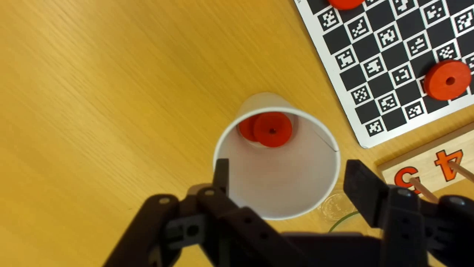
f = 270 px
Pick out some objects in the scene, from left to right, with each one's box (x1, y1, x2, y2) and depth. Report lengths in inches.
white paper cup: [213, 93, 340, 220]; 9.1 in
red wooden disc: [238, 114, 260, 142]; 10.2 in
red wooden disc: [254, 112, 292, 148]; 10.1 in
black white checkerboard: [295, 0, 474, 148]; 10.0 in
wooden number peg board: [378, 123, 474, 194]; 11.5 in
red wooden disc: [424, 60, 472, 100]; 10.0 in

